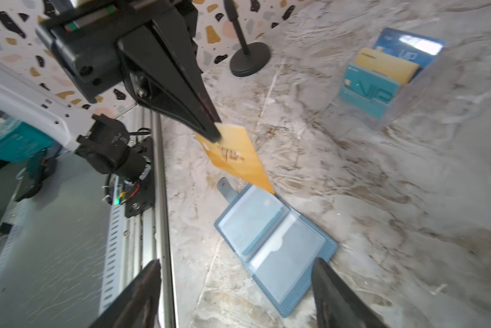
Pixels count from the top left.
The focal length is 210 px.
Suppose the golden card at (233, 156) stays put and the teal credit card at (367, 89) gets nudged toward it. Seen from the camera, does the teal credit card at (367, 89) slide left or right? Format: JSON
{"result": "left"}
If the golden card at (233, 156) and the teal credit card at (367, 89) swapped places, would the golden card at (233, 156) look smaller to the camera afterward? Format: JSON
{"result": "yes"}
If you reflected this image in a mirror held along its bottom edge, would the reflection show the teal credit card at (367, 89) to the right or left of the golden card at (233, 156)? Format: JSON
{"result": "right"}
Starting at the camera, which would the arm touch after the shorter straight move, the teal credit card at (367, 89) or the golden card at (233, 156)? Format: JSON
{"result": "the golden card"}
